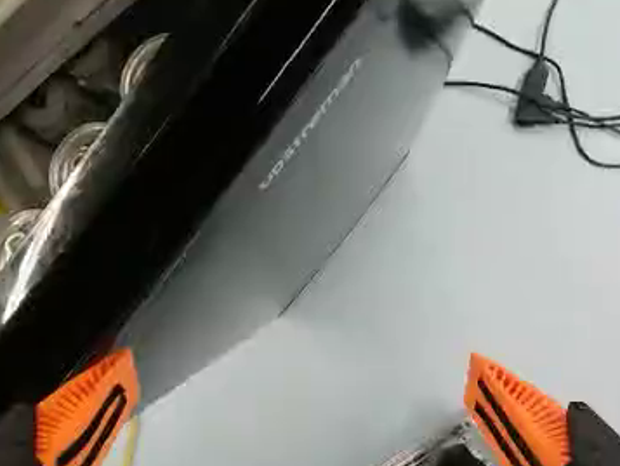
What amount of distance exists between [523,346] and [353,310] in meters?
0.37

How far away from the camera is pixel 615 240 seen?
0.88 meters

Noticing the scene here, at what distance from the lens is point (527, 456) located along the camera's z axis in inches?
5.02

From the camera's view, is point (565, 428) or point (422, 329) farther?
point (422, 329)

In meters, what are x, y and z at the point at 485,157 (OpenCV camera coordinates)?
(0.378, -0.160, 0.925)

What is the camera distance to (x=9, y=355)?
6.10 inches

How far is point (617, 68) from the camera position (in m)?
0.91

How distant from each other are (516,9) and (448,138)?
30.6 centimetres

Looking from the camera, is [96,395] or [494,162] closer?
[96,395]

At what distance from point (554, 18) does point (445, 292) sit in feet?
2.06

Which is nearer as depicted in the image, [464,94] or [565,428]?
[565,428]

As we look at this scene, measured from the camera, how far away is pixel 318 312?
0.91 metres

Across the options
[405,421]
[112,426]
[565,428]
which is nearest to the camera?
[565,428]

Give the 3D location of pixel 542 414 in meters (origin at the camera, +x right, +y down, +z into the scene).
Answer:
(0.076, 0.060, 0.132)

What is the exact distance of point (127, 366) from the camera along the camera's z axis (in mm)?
167

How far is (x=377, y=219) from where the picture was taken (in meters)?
0.93

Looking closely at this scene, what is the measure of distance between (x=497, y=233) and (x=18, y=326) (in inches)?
35.99

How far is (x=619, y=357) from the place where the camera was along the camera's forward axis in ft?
2.83

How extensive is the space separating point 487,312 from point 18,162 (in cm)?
86.2

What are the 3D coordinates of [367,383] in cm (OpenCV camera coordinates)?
(12.6, 33.4, 89.4)

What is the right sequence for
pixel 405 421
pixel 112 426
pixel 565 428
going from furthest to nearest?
pixel 405 421 > pixel 112 426 > pixel 565 428

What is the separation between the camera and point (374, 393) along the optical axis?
2.924 ft

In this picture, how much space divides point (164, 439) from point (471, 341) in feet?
2.36
